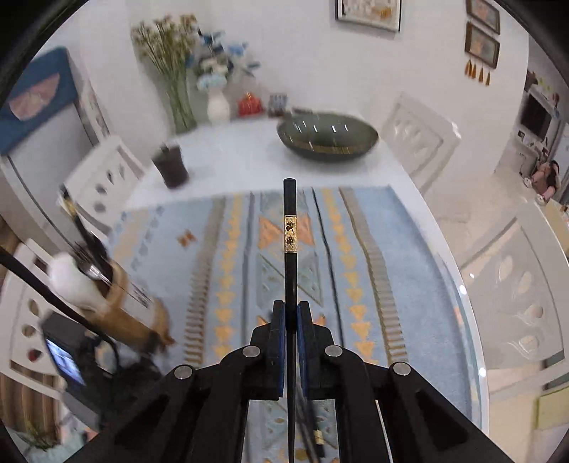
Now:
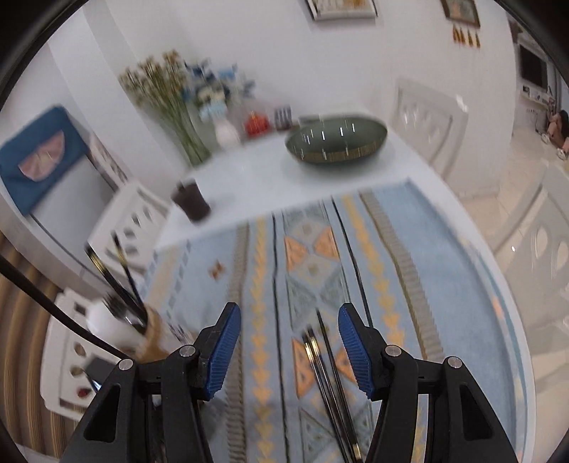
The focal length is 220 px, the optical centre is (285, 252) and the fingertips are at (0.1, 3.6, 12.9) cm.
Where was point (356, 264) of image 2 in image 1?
[329, 253]
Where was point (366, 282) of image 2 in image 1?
[337, 272]
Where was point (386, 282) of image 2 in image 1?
[356, 275]
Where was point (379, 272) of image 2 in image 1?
[351, 265]
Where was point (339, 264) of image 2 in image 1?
[313, 250]
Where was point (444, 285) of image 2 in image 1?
[411, 286]
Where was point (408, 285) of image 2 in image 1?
[377, 281]
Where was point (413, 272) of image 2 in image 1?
[383, 270]
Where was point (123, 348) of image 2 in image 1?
[81, 308]
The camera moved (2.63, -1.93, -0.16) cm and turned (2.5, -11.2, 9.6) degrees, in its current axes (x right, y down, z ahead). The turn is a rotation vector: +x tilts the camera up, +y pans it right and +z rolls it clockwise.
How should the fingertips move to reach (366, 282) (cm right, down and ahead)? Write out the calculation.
Same point in image 1: (337, 272)
Lens distortion: too large to triangulate
Estimated depth: about 30.2 cm
Right of the camera: about 11.8 cm
Down from the camera: about 4.4 cm
Offset = (right, down, depth) - fingertips = (11.8, 4.4, 30.2) - (0.1, 3.6, 12.9) = (11.7, 0.8, 17.3) cm
Between the fingers? no
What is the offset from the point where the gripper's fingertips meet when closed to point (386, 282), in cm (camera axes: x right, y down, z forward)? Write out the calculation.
Same point in image 1: (356, 275)
Lens distortion: too large to triangulate
Estimated depth: about 29.2 cm
Right of the camera: about 14.5 cm
Down from the camera: about 4.3 cm
Offset = (right, down, depth) - fingertips = (14.5, 4.3, 29.2) - (0.1, 3.6, 12.9) = (14.4, 0.7, 16.3) cm
Between the fingers? no
